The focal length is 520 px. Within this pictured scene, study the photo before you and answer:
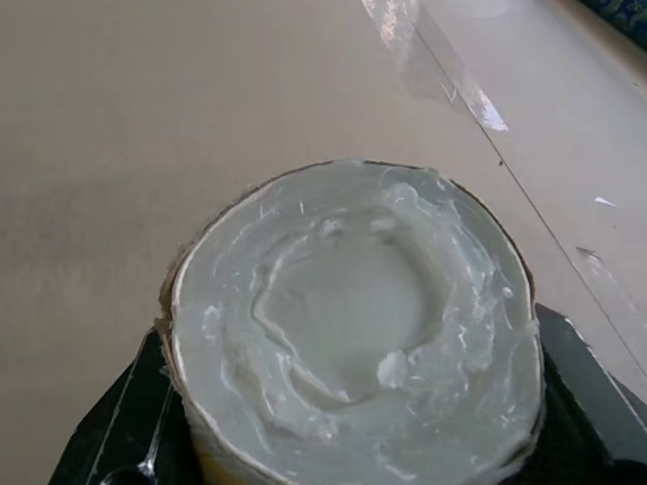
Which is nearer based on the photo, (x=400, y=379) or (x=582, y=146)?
(x=400, y=379)

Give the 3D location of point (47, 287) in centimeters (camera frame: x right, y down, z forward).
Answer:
(-14.1, 2.3, 25.5)

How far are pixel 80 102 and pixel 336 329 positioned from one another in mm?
346

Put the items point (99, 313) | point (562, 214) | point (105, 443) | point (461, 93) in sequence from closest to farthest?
point (105, 443) → point (99, 313) → point (562, 214) → point (461, 93)

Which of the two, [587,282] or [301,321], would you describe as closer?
[301,321]

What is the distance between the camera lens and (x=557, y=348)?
70 mm

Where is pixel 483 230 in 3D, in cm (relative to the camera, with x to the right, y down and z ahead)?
(2.3, -0.2, 7.6)

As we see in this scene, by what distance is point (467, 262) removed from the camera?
0.238ft

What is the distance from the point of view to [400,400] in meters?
0.06

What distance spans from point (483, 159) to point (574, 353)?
29.3cm

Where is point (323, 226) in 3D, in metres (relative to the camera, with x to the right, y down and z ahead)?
(0.000, -0.002, 0.075)

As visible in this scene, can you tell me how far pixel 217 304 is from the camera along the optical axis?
0.217 feet

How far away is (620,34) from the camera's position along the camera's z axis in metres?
0.48

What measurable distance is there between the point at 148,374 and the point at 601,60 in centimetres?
48.6

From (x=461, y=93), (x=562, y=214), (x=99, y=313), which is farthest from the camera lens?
(x=461, y=93)

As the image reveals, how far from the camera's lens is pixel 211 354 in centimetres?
6.3

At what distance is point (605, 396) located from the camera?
0.06 metres

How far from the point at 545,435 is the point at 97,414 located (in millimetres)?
56

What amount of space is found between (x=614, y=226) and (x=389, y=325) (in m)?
0.30

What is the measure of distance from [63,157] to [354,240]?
0.29 metres

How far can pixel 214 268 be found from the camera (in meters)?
0.07

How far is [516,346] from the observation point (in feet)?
0.22

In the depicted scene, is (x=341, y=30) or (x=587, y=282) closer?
(x=587, y=282)
